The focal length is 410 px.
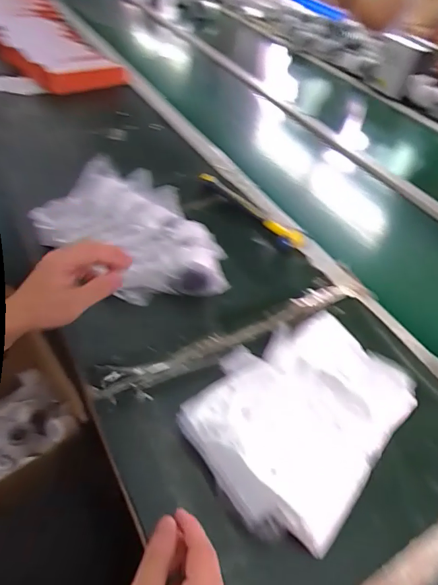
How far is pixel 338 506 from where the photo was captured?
0.41 metres

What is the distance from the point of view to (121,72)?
3.502 ft

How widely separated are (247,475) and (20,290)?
292 millimetres

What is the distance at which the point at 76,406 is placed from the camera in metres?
1.02

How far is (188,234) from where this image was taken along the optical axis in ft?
2.02

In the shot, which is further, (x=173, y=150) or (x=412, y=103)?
(x=412, y=103)

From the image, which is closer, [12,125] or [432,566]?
[432,566]

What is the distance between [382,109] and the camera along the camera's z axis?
133.4 centimetres

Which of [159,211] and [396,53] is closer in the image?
[159,211]

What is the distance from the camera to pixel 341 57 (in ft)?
4.69

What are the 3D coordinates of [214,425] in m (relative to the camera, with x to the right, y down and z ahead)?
(-0.005, 0.139, 0.431)

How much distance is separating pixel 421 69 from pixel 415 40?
8.1cm

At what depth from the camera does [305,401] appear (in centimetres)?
44.6

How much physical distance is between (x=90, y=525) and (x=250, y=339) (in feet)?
1.42

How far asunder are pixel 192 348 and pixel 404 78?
1.14 meters

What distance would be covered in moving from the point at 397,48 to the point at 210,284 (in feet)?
3.43

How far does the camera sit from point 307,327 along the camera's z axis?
20.02 inches

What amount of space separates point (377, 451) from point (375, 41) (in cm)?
139.2

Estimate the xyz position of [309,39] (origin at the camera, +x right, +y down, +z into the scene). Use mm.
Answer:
(325, -909, 1490)

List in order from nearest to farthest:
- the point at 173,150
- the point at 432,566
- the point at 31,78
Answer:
the point at 432,566, the point at 173,150, the point at 31,78

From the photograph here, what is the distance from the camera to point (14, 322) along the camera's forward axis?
1.411 feet

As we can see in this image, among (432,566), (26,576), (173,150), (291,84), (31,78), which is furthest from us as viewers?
(291,84)

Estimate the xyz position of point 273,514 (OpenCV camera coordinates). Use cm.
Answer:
(5.1, 20.8, 38.8)
